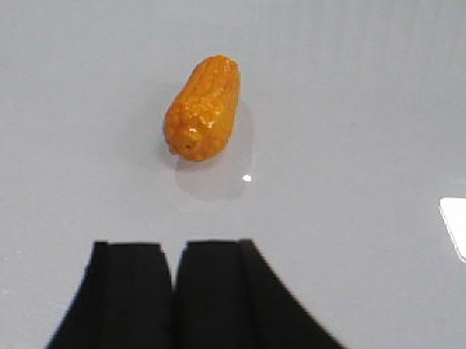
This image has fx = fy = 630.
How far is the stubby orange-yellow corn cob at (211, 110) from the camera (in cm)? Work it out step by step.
Actual size: about 4.4 cm
Edges: (178, 94), (235, 122)
Apparent size = sqrt((235 - 178)^2 + (122 - 94)^2) = 64 px
Depth = focal length * actual size / apparent size = 630 * 4.4 / 64 = 43.3 cm
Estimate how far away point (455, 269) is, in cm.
35.4
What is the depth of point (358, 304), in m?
0.332
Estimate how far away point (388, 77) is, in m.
0.554
